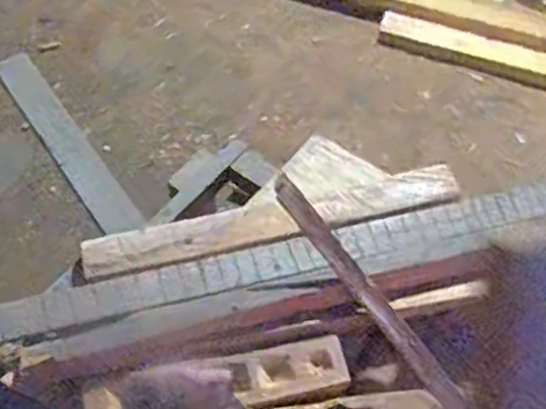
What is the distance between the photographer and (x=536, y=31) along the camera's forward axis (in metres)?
1.951

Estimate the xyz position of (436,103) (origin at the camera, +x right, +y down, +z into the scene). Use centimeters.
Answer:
(44.8, -27.5, 179.7)

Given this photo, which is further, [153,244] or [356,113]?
[356,113]

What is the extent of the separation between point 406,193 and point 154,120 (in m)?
1.056

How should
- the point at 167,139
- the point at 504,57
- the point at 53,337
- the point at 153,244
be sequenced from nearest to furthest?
the point at 53,337 → the point at 153,244 → the point at 167,139 → the point at 504,57

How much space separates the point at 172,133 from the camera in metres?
1.695

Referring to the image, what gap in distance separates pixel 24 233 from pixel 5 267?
86 millimetres

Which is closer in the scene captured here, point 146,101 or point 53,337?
point 53,337

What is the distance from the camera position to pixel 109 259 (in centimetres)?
69.9

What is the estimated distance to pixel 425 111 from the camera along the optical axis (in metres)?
1.784

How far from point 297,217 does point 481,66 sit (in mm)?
1380

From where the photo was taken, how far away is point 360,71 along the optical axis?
5.996 ft

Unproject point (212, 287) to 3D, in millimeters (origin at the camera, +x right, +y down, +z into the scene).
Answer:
(-64, 88, 679)

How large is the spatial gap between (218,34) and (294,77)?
25.2 cm

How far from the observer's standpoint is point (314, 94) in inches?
70.31

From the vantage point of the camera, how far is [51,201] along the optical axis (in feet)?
4.898

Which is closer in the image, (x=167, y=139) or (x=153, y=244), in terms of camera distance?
(x=153, y=244)

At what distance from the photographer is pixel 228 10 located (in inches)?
74.45

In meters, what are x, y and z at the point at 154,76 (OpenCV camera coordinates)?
(-0.316, -0.338, 1.750)

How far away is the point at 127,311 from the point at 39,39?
1.362 metres

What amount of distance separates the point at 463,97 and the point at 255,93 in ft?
1.884

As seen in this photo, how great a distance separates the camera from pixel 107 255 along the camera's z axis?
0.702 metres

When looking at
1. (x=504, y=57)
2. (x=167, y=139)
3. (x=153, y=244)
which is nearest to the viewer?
(x=153, y=244)
